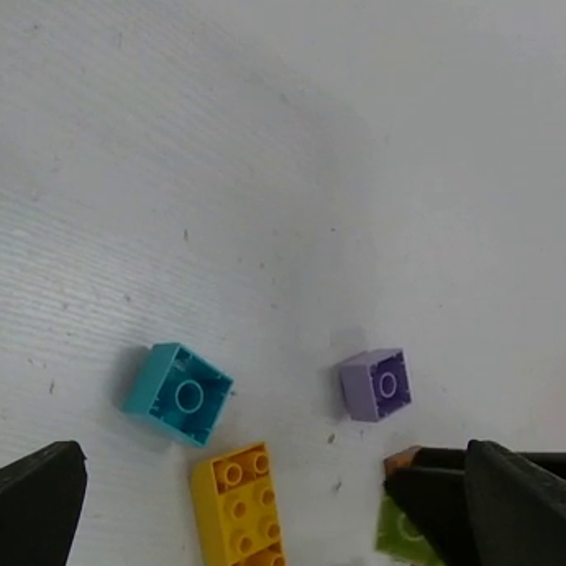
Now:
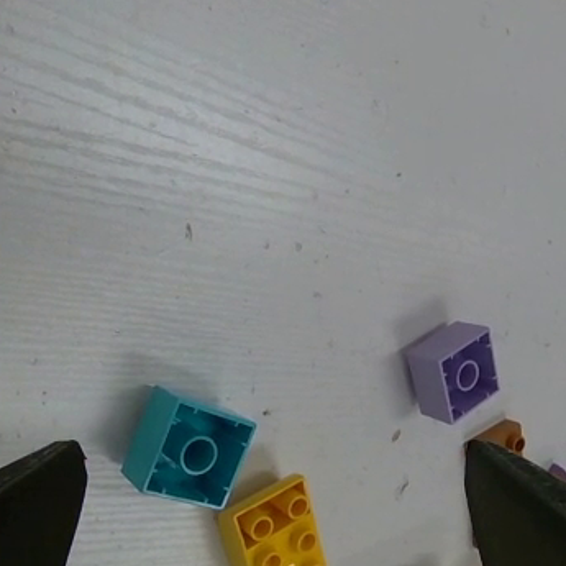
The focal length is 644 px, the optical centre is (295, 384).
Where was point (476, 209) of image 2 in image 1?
[387, 268]
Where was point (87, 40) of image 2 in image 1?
[131, 90]
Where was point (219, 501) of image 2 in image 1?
[202, 439]
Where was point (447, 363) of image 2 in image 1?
[373, 369]
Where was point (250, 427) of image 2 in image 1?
[229, 381]
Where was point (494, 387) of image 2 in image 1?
[408, 399]
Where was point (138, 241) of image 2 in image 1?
[150, 234]
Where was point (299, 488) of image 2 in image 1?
[262, 448]
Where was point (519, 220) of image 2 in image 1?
[417, 284]
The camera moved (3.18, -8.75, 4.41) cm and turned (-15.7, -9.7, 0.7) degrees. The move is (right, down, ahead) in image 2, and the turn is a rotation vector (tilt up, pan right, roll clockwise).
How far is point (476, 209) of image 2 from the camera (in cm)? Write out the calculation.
Match in image 1: (387, 268)
Lens distortion: small
Corrected for the turn = (387, 268) rotated by (15.7, 9.7, -0.7) degrees = (515, 59)
Shift in y = 59 - 209 = -150 px
Pixels from centre = 59 - 384 = -325 px
Depth = (focal length × move down - pixels from centre × move ahead) / shift = (644 × (-8.75) - (-325) × 4.41) / (-150) = (-5635 - (-1433.25)) / (-150) = -4201.75 / (-150) = 28.0 cm
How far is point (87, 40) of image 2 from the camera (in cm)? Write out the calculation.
Match in image 1: (131, 90)
Lens distortion: small
Corrected for the turn = (131, 90) rotated by (15.7, 9.7, -0.7) degrees = (219, -144)
Shift in y = -144 - 40 = -184 px
Pixels from centre = -144 - 384 = -528 px
Depth = (focal length × move down - pixels from centre × move ahead) / shift = (644 × (-8.75) - (-528) × 4.41) / (-184) = (-5635 - (-2328.48)) / (-184) = -3306.52 / (-184) = 18.0 cm
